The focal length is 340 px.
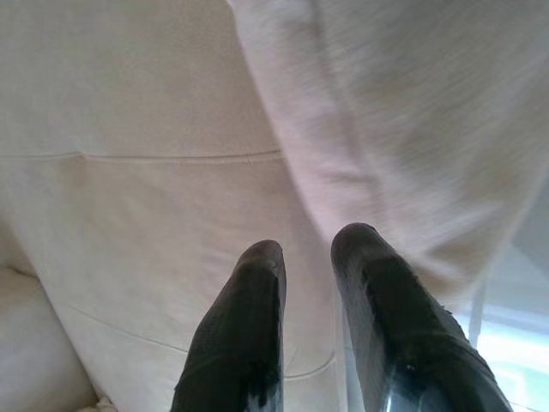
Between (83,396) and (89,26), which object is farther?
(83,396)

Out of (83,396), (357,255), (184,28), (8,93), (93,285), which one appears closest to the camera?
(357,255)

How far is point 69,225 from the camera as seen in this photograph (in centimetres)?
48.8

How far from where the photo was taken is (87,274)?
0.53 meters

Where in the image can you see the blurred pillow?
(413, 129)

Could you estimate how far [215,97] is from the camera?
247mm

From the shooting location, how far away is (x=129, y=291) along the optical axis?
1.591 ft

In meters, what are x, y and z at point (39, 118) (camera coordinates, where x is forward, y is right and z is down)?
(0.399, -0.276, -0.107)

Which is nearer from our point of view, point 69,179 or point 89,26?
point 89,26

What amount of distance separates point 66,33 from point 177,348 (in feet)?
1.34

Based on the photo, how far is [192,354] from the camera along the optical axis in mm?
62

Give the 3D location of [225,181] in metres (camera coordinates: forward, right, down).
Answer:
(0.291, -0.042, -0.023)

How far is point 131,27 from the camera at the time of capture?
25.9 centimetres

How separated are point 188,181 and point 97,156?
133 millimetres

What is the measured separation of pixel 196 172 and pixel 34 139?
0.28m

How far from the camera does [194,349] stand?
0.06m

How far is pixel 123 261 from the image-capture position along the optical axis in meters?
0.45
